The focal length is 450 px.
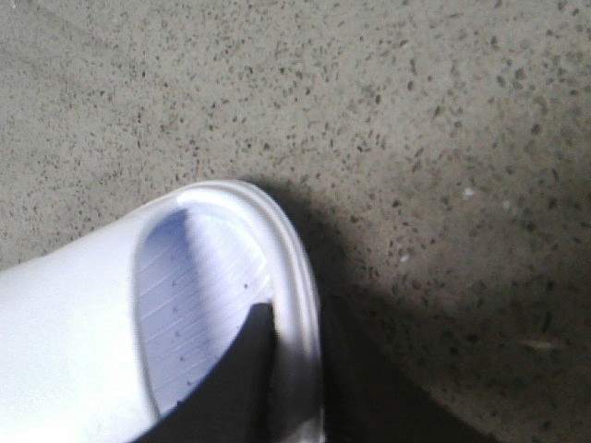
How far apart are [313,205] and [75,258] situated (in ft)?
0.248

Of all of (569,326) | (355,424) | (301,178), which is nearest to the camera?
(355,424)

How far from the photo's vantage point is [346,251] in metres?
0.137

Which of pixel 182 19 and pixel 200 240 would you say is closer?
pixel 200 240

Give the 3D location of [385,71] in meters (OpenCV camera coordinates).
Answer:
(0.027, -0.044, 0.142)

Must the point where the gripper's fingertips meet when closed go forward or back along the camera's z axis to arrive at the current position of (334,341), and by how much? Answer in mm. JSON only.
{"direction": "back", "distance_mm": 25}

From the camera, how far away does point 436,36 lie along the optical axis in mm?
135

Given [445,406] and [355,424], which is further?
[445,406]

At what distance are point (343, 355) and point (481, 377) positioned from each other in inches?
1.79

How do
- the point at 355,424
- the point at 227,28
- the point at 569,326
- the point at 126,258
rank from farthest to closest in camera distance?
1. the point at 227,28
2. the point at 126,258
3. the point at 569,326
4. the point at 355,424

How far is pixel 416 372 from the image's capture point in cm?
11.9

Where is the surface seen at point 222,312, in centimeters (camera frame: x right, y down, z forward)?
(-2.4, 3.1, 13.8)

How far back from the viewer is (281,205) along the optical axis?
0.155 metres

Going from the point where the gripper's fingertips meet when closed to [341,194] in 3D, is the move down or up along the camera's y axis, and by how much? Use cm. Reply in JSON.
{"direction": "up", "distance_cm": 3.7}

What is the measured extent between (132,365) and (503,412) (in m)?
0.090

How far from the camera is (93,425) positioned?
113 mm

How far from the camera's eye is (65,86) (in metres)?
0.253

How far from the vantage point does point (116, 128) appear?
0.713 ft

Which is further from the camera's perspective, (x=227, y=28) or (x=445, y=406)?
(x=227, y=28)

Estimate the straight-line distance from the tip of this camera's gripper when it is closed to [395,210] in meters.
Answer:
0.044

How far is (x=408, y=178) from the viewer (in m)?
0.131

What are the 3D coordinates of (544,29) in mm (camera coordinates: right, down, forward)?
(64, -48, 119)

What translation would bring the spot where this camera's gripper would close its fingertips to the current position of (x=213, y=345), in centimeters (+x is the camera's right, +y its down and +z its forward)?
(-2.6, 0.8, 1.8)

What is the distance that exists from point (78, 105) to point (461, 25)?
0.643 feet

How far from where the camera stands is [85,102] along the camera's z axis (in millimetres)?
237

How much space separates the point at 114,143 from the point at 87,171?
0.022 m
